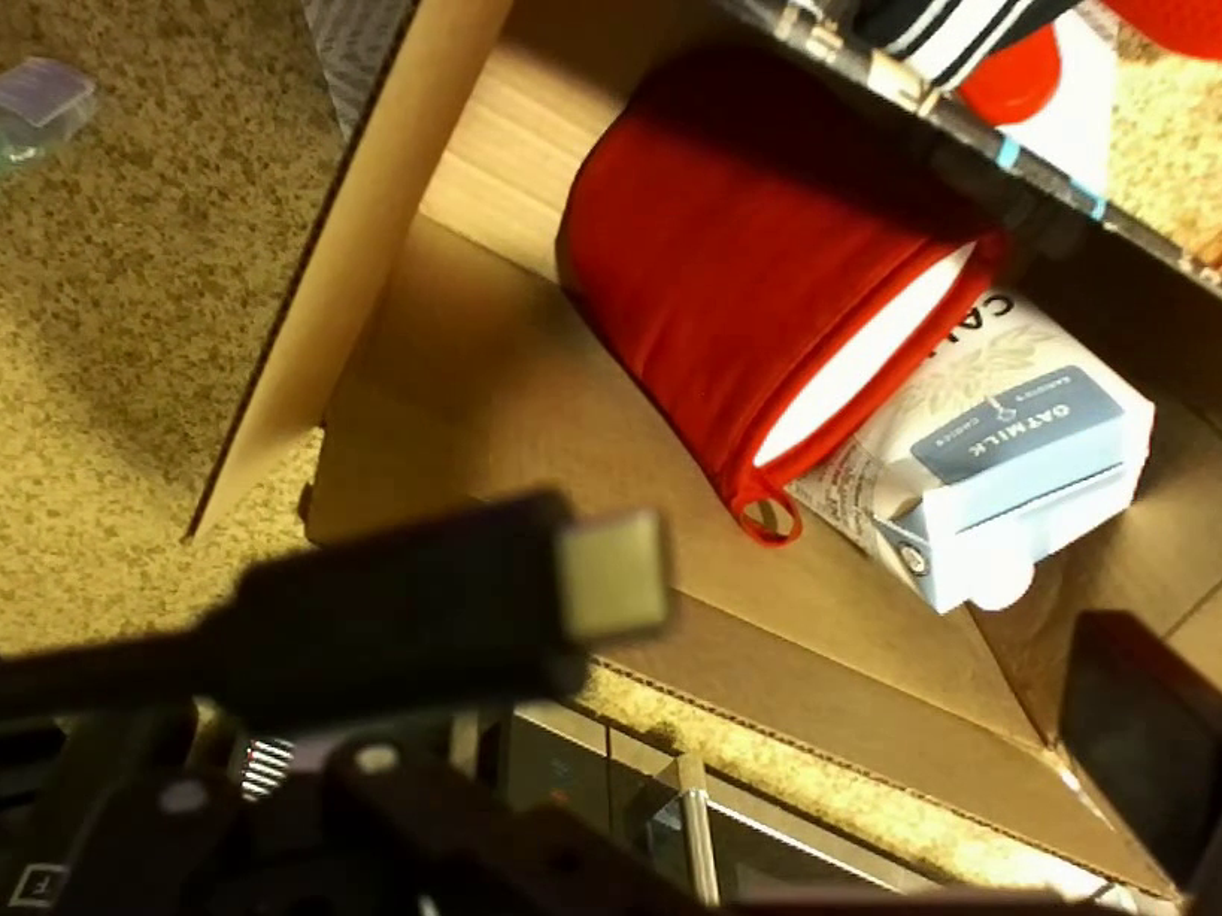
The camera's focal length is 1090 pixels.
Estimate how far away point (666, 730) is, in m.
0.76
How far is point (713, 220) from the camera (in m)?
0.46
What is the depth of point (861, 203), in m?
0.42
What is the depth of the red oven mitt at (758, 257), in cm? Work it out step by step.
Actual span: about 14.3 cm
Edges: (650, 399), (863, 120)
Apparent span = sqrt((863 - 650)^2 + (399 - 120)^2) = 351 px
Distance = focal length * actual span / apparent span = 1090 * 14.3 / 351 = 44.4 cm
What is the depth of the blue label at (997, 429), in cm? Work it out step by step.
Actual span: about 7.2 cm
Edges: (920, 460), (1100, 388)
Apparent span = sqrt((1100 - 920)^2 + (460 - 388)^2) = 194 px
Distance = focal length * actual span / apparent span = 1090 * 7.2 / 194 = 40.5 cm
